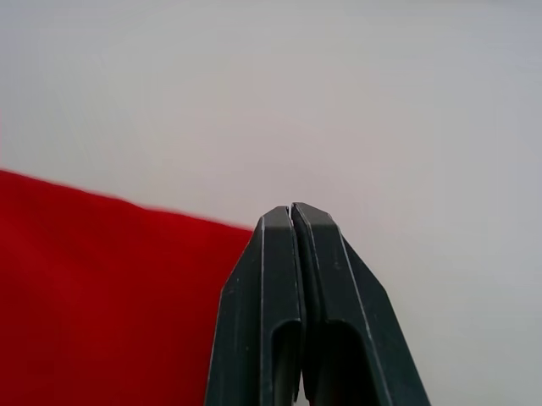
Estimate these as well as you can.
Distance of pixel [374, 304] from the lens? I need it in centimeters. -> 5.9
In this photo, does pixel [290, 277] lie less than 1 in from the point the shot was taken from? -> No
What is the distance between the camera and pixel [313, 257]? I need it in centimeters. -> 6.5
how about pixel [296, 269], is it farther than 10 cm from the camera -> No
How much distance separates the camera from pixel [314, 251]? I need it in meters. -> 0.066
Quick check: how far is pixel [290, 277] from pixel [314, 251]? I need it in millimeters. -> 8
